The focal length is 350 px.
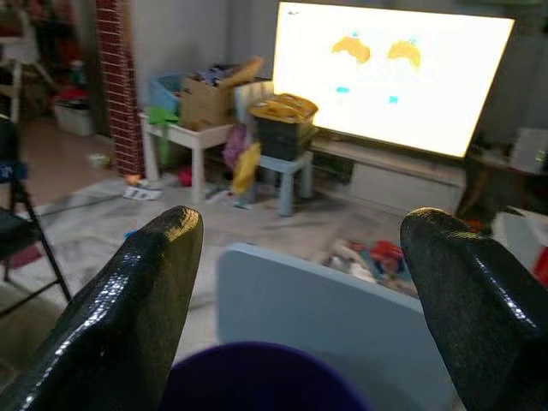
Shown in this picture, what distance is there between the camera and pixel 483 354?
0.066 m

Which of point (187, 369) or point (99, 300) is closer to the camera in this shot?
point (99, 300)

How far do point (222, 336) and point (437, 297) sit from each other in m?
0.517

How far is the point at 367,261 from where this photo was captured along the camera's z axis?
1.238 m

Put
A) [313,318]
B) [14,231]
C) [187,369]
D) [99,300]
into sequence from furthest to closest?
[14,231] → [313,318] → [187,369] → [99,300]

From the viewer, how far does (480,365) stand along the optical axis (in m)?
0.067

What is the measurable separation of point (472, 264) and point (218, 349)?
0.379m

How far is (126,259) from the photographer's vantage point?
2.65 inches

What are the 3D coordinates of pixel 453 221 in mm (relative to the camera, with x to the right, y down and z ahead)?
(46, 6, 87)

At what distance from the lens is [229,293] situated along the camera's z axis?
0.522 m

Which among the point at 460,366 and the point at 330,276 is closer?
the point at 460,366

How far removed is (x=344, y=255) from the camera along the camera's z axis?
113.6 centimetres

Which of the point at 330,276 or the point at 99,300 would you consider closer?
the point at 99,300

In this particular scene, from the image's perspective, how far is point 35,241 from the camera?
93.1 centimetres

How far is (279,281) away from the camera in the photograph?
485mm

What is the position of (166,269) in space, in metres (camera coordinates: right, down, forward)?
(-0.022, 0.014, 0.072)

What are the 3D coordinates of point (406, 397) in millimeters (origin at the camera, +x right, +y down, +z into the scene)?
(172, 255, 442)

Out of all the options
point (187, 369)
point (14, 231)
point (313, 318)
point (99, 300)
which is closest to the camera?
point (99, 300)

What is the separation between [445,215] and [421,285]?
20mm

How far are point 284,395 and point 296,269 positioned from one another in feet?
0.509

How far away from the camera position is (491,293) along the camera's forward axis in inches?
2.48

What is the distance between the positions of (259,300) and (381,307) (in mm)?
172
